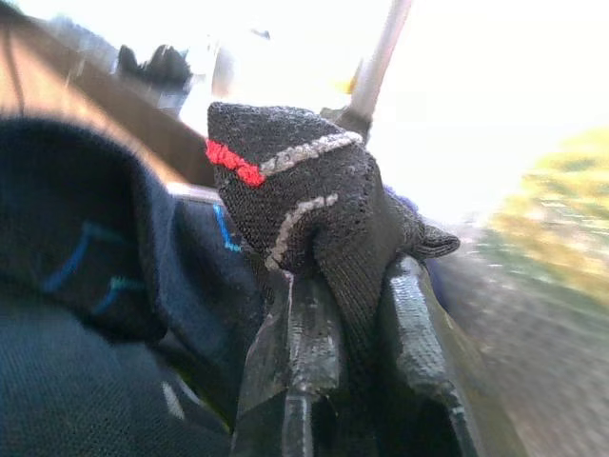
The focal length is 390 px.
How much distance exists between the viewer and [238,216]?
74 mm

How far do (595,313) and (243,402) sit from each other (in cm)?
13.5

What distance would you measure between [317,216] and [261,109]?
29 mm

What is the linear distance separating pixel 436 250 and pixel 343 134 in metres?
0.041

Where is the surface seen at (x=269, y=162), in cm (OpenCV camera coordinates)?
(-0.7, -1.2, 7.1)

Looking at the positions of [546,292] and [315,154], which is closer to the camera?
[315,154]

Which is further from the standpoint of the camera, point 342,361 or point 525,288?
point 525,288

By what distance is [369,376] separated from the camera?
0.220 ft

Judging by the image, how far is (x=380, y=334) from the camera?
0.066 m

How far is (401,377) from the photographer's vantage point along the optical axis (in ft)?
0.189

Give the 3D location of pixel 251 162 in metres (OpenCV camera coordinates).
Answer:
(-0.010, -0.012, 0.072)

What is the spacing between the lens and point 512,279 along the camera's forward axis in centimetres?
16.3

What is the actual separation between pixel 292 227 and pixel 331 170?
0.013m

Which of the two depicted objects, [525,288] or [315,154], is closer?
[315,154]

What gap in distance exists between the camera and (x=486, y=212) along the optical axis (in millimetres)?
170

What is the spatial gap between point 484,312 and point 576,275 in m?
0.049

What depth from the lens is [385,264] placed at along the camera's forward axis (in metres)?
0.072

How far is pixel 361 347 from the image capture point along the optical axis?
0.067m

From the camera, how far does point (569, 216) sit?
0.135 meters

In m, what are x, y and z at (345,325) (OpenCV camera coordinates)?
(0.007, 0.017, 0.067)
